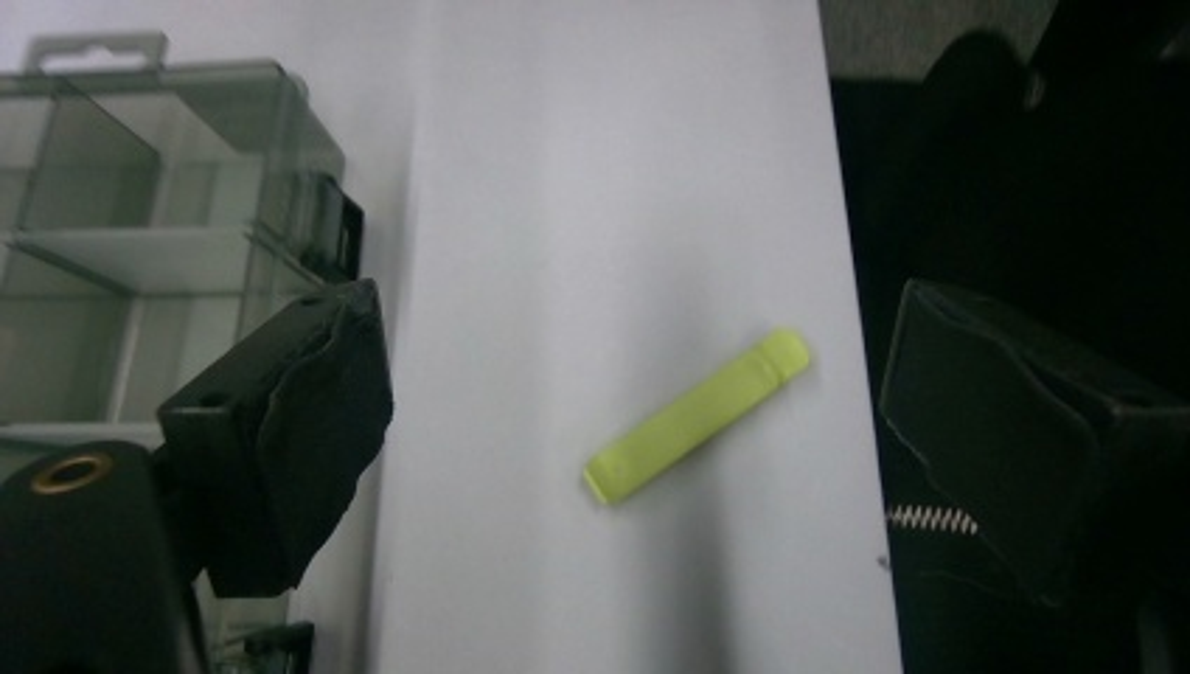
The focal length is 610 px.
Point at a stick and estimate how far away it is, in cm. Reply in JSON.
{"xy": [697, 417], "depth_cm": 16.1}
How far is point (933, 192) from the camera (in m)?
0.227
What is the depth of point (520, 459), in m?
0.171
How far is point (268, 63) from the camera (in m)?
0.164
